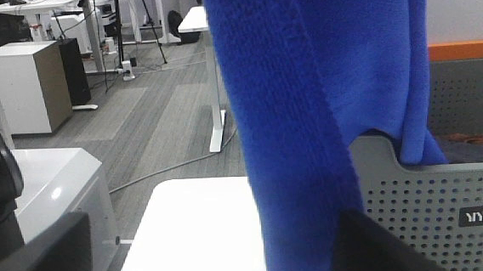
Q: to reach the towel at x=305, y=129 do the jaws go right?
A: Yes
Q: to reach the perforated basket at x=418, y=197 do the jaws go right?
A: Yes
